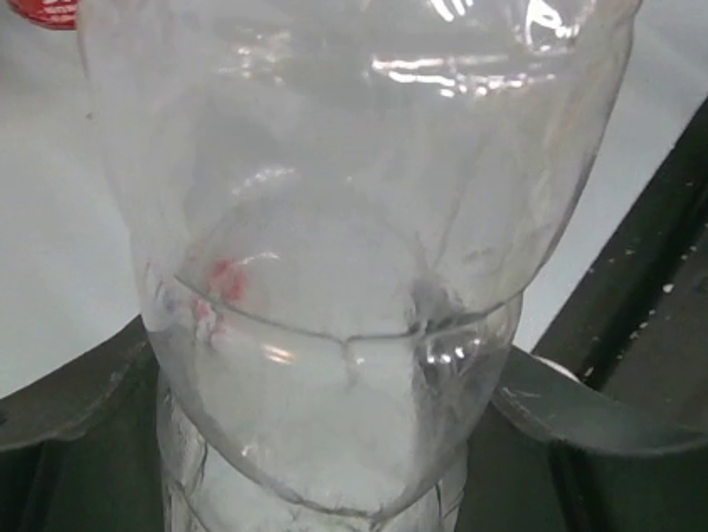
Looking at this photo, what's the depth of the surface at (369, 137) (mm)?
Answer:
304 millimeters.
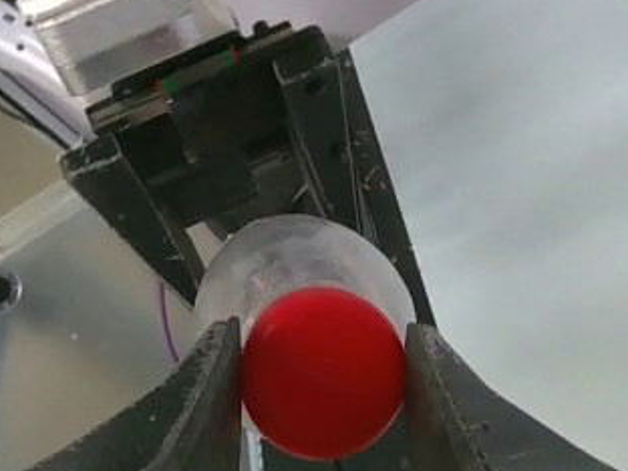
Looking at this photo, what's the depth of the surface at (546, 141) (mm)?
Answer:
598 millimeters.
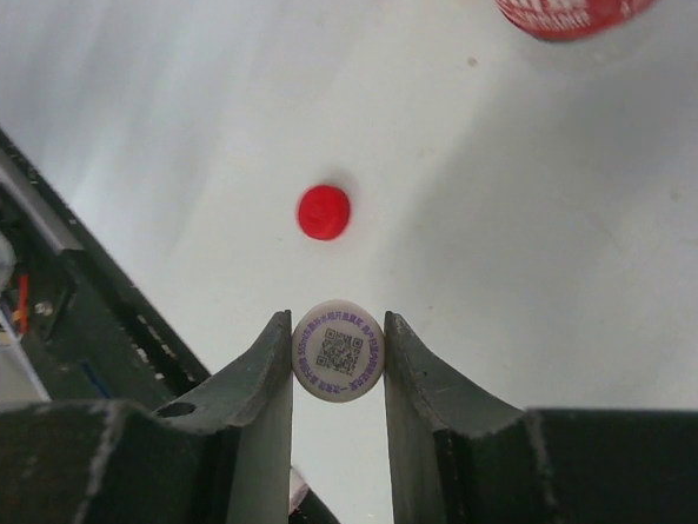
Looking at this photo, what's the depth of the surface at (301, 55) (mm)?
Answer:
288 millimeters.
